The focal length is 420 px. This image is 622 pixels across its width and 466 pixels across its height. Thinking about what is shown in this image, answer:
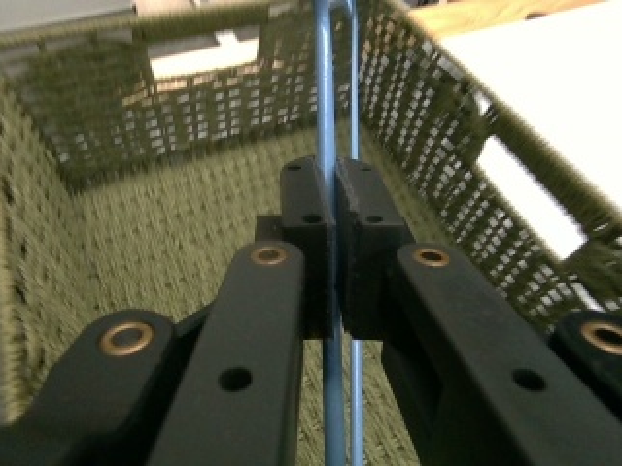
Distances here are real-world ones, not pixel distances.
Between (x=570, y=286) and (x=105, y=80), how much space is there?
12.22 inches

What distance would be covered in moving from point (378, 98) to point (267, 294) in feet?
1.023

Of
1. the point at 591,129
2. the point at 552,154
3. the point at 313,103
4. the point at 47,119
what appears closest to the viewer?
the point at 552,154

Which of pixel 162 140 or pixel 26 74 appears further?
pixel 162 140

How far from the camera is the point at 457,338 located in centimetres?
6.1

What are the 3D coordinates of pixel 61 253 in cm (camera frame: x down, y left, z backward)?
(1.2, 14.2, -23.5)

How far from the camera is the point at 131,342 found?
6.3cm

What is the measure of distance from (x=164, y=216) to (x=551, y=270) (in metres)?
0.251

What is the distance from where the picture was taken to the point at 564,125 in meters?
0.402

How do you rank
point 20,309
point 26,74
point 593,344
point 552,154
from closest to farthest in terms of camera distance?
point 593,344 → point 20,309 → point 552,154 → point 26,74

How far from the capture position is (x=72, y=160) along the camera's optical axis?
301 millimetres

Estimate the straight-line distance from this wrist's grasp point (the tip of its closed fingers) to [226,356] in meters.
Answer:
0.057

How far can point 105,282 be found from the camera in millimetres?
267

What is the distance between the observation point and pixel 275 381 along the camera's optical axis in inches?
2.10

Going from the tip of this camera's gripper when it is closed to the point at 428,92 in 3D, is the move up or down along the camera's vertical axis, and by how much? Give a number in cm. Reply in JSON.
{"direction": "up", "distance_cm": 9.3}

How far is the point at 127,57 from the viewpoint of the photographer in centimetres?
27.2

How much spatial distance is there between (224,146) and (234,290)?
0.947 feet

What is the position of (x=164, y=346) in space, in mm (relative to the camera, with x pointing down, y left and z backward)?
(17, 21, -61)

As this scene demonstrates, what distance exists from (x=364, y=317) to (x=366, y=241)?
1.8cm

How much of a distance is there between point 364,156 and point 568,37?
0.332m

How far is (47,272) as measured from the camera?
0.691 ft

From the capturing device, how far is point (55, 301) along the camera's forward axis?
8.14 inches

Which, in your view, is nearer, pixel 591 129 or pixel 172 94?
pixel 172 94

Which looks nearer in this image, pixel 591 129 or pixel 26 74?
pixel 26 74

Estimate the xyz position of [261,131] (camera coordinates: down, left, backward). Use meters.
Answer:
(-0.086, 0.042, -0.355)

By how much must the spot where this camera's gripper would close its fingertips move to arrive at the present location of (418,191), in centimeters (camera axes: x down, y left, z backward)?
(-2.8, -8.2, -22.6)

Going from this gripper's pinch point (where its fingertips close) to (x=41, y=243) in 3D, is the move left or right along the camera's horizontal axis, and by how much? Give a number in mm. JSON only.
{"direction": "left", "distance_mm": 143}
